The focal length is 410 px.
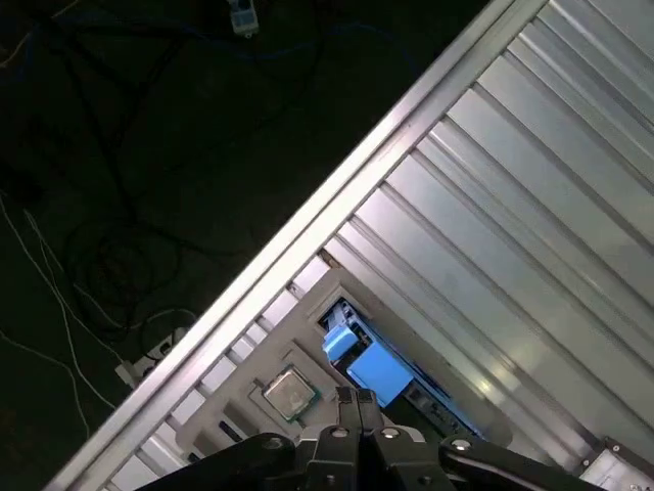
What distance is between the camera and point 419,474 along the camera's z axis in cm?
8.9

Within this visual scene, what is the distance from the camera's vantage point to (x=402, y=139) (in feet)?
1.156

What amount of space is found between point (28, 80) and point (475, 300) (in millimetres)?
1397

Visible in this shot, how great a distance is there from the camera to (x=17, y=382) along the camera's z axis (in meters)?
1.201

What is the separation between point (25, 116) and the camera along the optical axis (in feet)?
3.833

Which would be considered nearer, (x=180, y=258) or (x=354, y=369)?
(x=354, y=369)

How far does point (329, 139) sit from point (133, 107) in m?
0.580

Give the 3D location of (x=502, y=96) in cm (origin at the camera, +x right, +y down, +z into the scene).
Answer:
(15.4, -13.5, 35.2)

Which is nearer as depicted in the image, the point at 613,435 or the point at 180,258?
the point at 613,435

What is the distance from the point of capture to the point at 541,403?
35.4 centimetres

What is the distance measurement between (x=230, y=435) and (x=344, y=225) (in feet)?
0.639

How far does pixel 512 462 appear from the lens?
0.097 meters

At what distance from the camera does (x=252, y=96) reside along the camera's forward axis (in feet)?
3.858

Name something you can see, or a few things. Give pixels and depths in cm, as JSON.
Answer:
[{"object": "disk", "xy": [373, 369], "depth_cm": 19.4}, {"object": "grey tray", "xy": [240, 389], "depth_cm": 34.4}, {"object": "processor chip", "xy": [287, 393], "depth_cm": 33.3}, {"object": "ribbed table", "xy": [531, 205], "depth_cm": 35.4}]

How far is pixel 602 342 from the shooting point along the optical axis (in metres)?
0.354

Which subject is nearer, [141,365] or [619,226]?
[619,226]

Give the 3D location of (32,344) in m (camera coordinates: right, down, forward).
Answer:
(-0.884, 0.280, 1.198)

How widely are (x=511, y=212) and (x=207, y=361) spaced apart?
0.974ft
